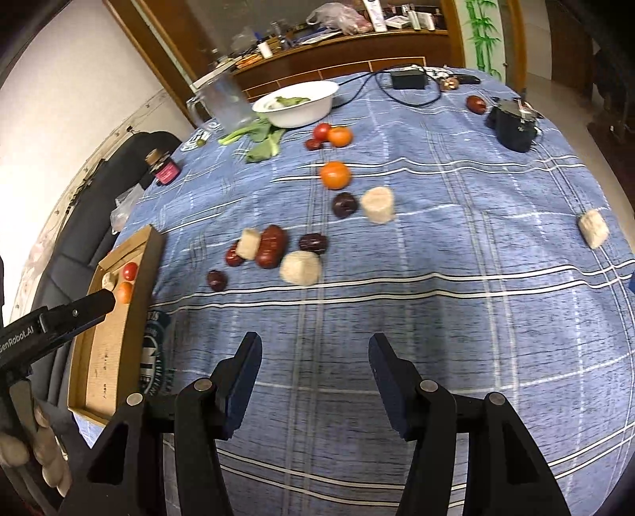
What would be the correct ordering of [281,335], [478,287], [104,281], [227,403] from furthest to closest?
[104,281], [281,335], [478,287], [227,403]

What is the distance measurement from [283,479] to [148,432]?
0.139 meters

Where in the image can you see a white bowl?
(295, 104)

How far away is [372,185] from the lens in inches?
9.56

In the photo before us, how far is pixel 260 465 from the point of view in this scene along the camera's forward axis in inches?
5.75

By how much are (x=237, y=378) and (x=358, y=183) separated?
0.234m

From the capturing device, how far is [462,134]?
0.792ft

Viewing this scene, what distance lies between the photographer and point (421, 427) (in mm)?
59

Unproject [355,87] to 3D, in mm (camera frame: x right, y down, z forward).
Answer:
(89, -394, 399)

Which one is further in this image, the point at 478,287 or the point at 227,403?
the point at 478,287

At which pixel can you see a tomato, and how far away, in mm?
(322,131), 304 mm

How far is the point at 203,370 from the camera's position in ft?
0.672

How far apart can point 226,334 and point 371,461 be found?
0.167 m

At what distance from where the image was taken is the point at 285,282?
0.223 meters

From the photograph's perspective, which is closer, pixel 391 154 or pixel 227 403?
pixel 227 403

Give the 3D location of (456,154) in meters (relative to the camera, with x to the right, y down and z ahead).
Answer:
(0.171, -0.143, 0.229)

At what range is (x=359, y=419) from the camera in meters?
0.145

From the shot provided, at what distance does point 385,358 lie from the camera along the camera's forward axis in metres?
0.091

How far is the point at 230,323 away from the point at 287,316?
6.1 cm
